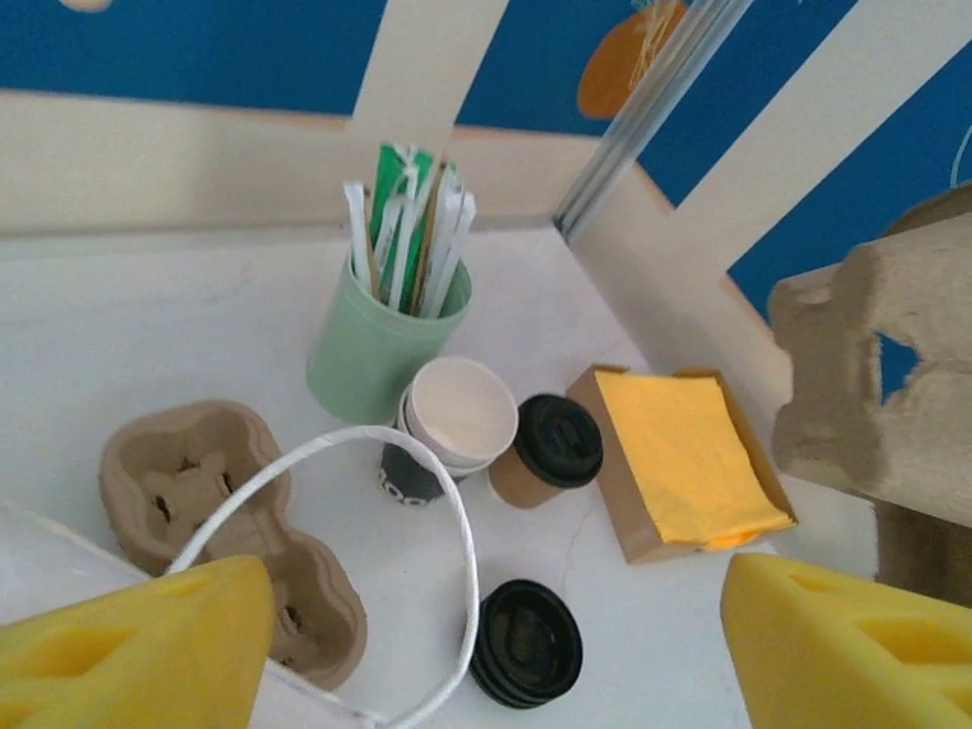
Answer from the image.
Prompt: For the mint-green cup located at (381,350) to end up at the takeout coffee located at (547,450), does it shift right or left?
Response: right

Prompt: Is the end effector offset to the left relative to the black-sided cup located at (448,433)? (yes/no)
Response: no

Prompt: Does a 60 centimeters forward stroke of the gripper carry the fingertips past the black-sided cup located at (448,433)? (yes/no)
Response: yes

